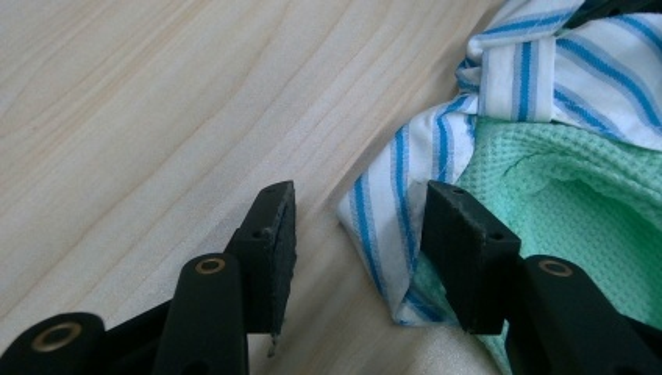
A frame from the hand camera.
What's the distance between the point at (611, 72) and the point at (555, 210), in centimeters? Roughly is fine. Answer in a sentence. They're about 4 centimeters apart.
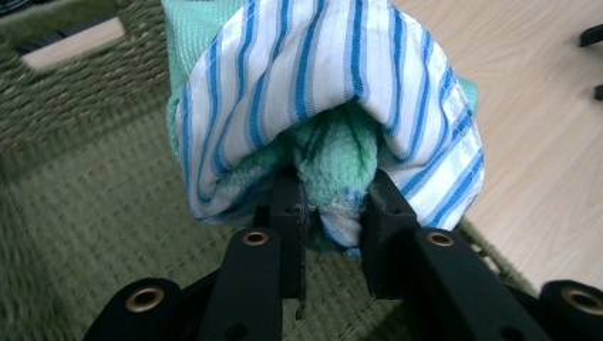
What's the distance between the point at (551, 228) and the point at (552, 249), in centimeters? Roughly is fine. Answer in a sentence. They're about 2 centimeters apart.
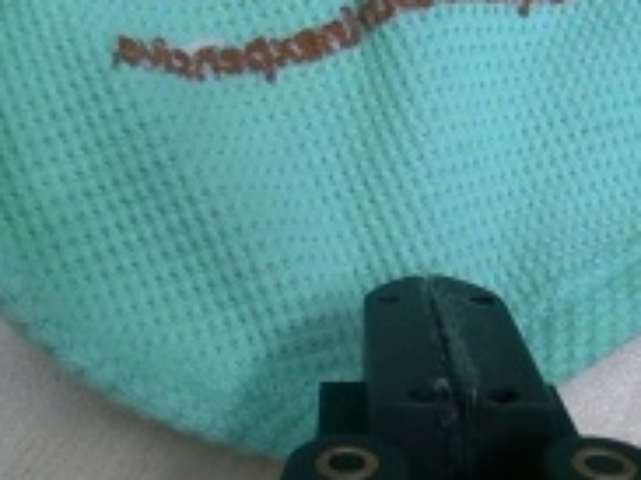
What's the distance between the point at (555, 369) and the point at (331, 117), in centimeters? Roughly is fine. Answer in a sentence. They're about 5 centimeters apart.
